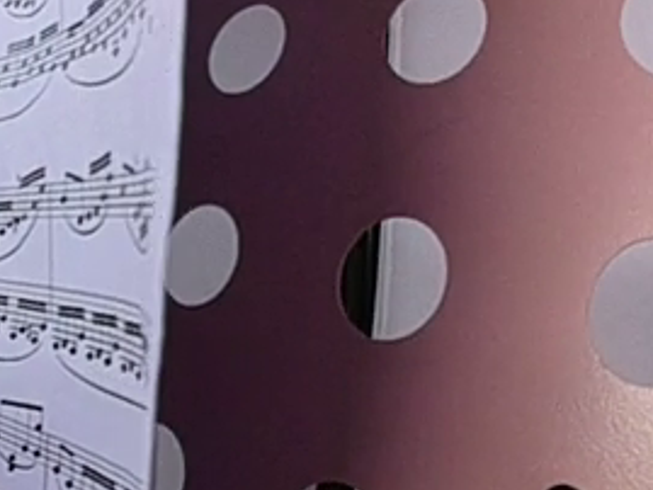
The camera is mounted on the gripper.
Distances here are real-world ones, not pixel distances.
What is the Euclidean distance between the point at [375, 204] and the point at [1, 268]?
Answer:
Looks like 6.7 cm.
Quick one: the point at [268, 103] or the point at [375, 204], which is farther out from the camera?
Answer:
The point at [268, 103] is the farther one.
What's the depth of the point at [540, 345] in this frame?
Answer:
The depth is 11.5 cm.
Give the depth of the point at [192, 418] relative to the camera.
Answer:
Close to 15.6 cm.
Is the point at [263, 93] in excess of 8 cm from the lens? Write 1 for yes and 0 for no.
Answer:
1
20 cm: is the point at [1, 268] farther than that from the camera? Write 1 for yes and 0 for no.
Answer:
0
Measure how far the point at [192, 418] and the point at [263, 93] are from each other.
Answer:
Looks like 6.5 cm.
